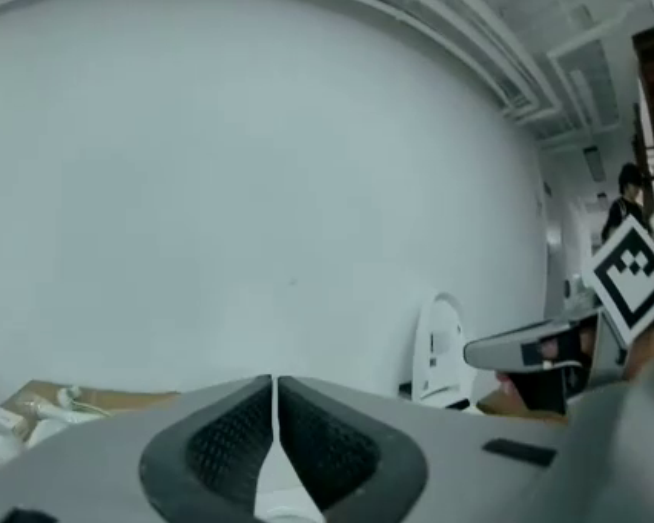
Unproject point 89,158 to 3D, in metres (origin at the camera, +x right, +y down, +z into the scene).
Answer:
(-0.754, -0.350, 0.469)

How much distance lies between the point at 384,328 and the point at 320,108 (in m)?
0.984

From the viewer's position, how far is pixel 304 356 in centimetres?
84.2

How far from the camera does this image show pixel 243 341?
73.3 cm

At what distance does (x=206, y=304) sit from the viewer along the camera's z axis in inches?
26.57

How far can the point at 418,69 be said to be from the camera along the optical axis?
1.200 m

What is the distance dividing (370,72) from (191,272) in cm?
126.2

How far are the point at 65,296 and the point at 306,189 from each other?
3.056ft

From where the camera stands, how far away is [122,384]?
528mm

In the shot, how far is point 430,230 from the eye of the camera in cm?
116.4

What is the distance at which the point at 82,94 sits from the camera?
1.379ft

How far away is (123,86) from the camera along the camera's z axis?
500 mm

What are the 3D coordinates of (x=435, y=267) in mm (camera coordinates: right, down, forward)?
(555, 31, 1181)

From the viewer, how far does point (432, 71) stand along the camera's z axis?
1.271 m

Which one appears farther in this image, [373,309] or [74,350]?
[373,309]

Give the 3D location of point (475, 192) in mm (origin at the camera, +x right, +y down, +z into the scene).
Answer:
(958, -427, 1394)

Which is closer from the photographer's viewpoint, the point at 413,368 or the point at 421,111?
the point at 413,368

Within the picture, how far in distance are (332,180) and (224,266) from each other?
527 millimetres

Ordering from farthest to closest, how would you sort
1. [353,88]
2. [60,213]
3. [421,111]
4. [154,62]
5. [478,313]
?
[478,313], [421,111], [353,88], [154,62], [60,213]

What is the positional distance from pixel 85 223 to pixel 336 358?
104.1 cm

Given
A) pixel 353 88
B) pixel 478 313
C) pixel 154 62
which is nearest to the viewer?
pixel 154 62

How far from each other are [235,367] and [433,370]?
35.28 inches
